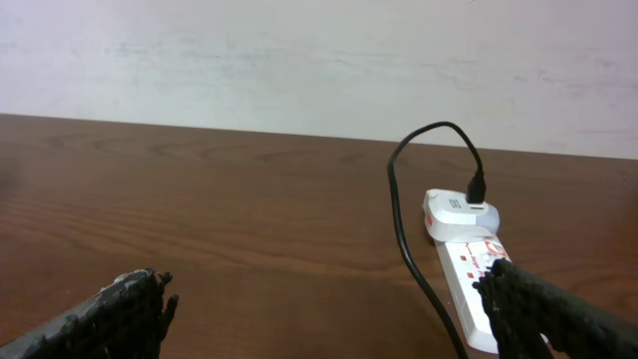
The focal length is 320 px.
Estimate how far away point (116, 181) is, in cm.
46.2
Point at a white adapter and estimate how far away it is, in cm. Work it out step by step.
Location: (462, 223)
Endpoints: (446, 277), (508, 255)
Size in the image = sqrt((508 - 446)**2 + (277 - 255)**2) = 66 px
True size ~ 6.4 cm
Distance from the camera = focal length * true size / size in the image = 320 * 6.4 / 66 = 31.0 cm
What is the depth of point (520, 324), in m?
0.080
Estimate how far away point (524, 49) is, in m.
0.517
